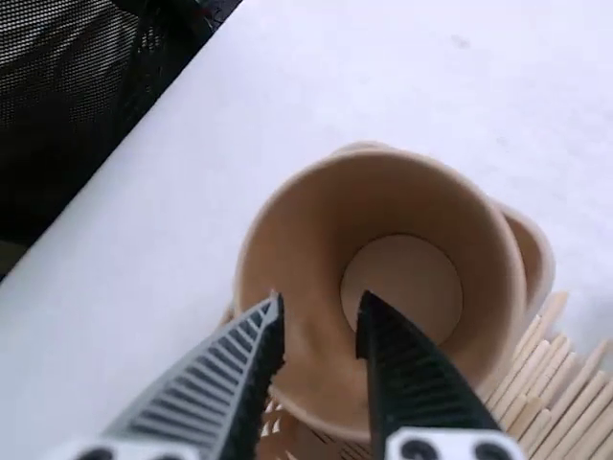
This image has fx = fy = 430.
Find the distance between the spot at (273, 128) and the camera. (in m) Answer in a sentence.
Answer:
The camera is separated from the spot at (273, 128) by 0.337 m.
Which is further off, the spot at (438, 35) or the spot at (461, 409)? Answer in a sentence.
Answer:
Seen from the camera, of the spot at (438, 35) and the spot at (461, 409) the further one is the spot at (438, 35).
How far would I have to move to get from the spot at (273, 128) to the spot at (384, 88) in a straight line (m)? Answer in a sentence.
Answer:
As the crow flies, the spot at (273, 128) to the spot at (384, 88) is 0.089 m.
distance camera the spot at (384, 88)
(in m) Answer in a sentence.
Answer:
The distance between the lens and the spot at (384, 88) is 0.316 m.
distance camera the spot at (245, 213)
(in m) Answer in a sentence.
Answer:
Relative to the camera, the spot at (245, 213) sits at a depth of 0.327 m.
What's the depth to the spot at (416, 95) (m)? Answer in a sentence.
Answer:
The distance from the camera to the spot at (416, 95) is 0.307 m.
